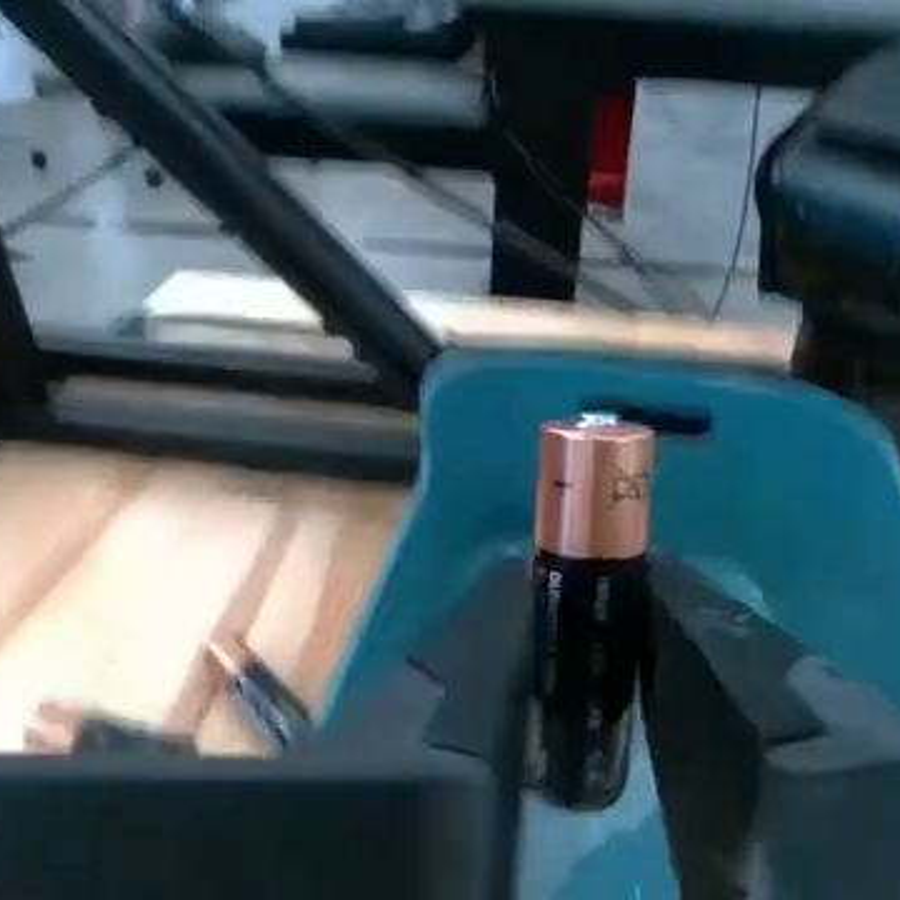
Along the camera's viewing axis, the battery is 3in out.
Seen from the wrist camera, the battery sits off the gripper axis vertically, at 1in up.
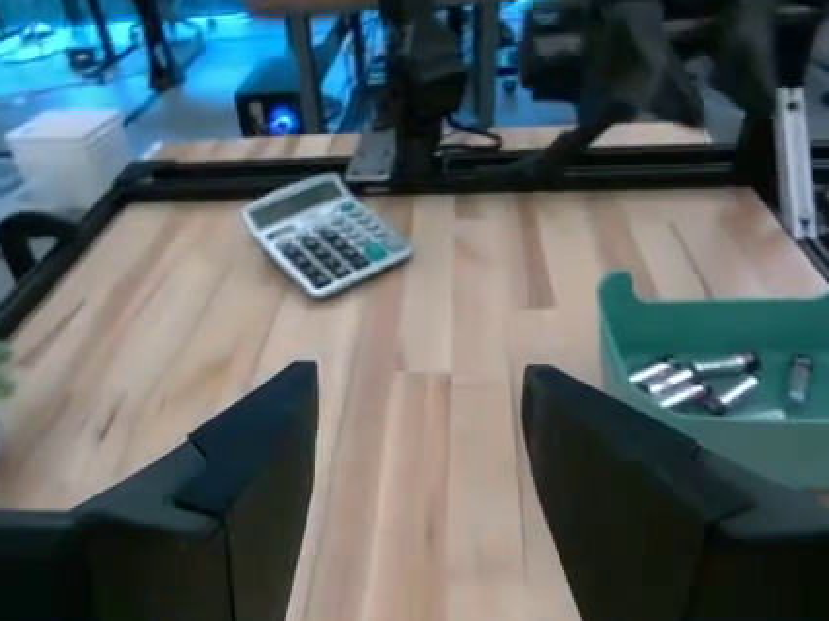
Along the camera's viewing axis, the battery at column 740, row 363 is 18in out.
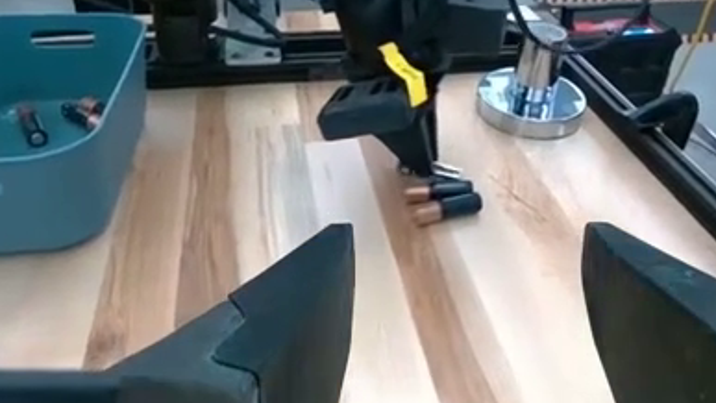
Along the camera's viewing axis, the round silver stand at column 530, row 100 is 21in out.
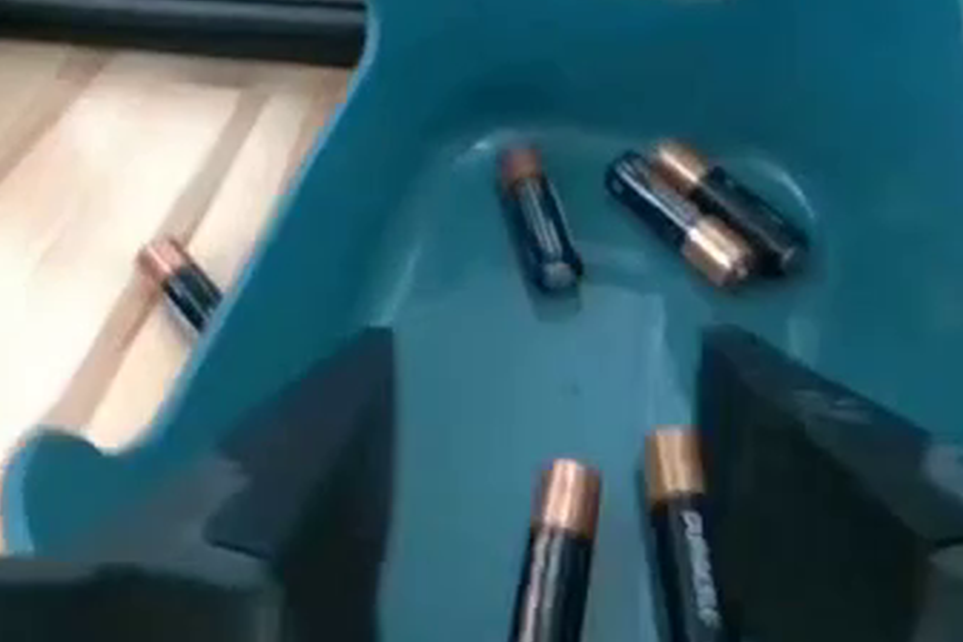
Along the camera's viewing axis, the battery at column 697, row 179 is 10in out.
